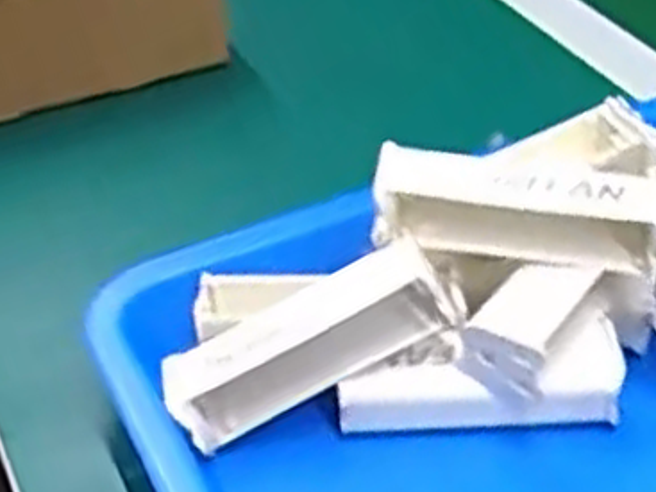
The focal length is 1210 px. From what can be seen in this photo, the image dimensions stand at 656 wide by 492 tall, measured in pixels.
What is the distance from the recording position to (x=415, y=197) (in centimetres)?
41.9

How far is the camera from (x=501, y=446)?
17.37 inches

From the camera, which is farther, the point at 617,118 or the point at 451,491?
the point at 617,118

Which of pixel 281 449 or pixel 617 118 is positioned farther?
pixel 617 118

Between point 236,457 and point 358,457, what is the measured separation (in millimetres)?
44

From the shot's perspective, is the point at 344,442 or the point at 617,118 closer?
the point at 344,442

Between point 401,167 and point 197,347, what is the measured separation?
98mm

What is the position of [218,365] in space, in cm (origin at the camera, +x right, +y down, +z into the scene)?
(-3.8, 4.2, 42.7)

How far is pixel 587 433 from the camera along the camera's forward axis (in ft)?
1.448

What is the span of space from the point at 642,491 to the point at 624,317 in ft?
0.219

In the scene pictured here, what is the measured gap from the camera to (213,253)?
0.481 meters

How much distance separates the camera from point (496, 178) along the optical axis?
0.426 meters

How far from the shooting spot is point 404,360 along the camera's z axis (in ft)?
1.424

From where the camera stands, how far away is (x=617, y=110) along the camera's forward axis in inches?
19.58

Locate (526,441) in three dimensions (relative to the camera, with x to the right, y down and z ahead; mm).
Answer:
(73, 71, 441)

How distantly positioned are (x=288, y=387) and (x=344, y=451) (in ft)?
0.121

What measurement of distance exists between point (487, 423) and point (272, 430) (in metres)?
0.076

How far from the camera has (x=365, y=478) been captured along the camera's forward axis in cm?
44.9

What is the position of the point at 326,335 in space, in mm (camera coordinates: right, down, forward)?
(0, 30, 415)

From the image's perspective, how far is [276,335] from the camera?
1.378 ft
